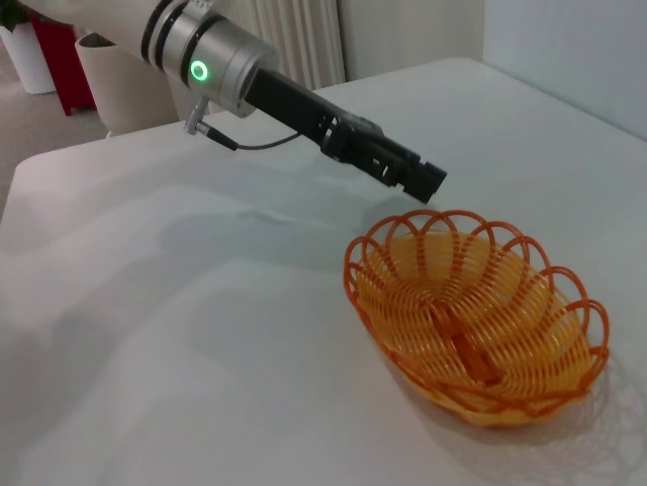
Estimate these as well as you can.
Query: Which would the camera see as farther away: the surface at (x=135, y=89) or the surface at (x=87, y=254)?
Result: the surface at (x=135, y=89)
Query: Given 26 cm, is the surface at (x=497, y=275) nearer the camera than that? Yes or no?
Result: no
Query: How far does the surface at (x=385, y=114) sit from the surface at (x=228, y=420)? A rough figure will do.
Result: about 47 cm
Query: I'd like the distance from the camera to the surface at (x=476, y=306). A rough figure will do.
Result: about 42 cm
